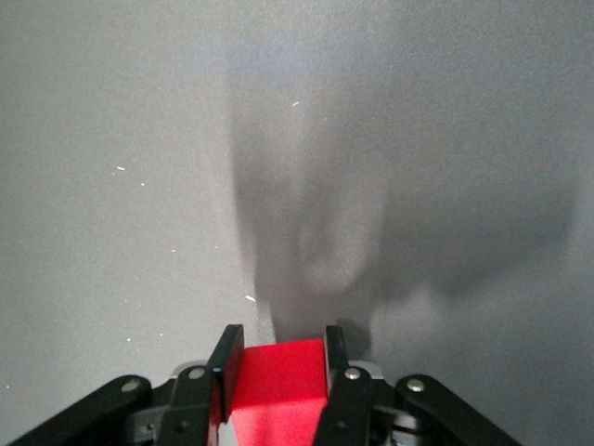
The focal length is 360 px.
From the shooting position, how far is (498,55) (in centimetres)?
12.3

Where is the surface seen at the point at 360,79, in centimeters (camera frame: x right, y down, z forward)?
(2.3, -5.4, 13.4)

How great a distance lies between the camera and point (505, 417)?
165 millimetres

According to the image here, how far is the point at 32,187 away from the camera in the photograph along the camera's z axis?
0.585 feet

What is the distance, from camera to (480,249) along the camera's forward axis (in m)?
0.14

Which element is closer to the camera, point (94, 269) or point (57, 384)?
point (94, 269)

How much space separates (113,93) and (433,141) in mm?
135

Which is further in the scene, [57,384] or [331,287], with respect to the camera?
[57,384]

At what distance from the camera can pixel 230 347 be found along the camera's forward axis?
0.457 ft

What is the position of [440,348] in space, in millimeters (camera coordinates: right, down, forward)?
(64, 56, 162)

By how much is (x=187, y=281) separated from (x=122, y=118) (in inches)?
3.18

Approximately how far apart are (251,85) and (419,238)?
0.09m

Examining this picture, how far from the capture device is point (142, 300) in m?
0.19

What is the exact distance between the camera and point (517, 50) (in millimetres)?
121

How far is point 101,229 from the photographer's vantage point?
0.18m

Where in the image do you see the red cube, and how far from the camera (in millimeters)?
(277, 381), 127 millimeters

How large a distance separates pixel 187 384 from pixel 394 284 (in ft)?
0.30

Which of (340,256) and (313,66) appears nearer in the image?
(313,66)
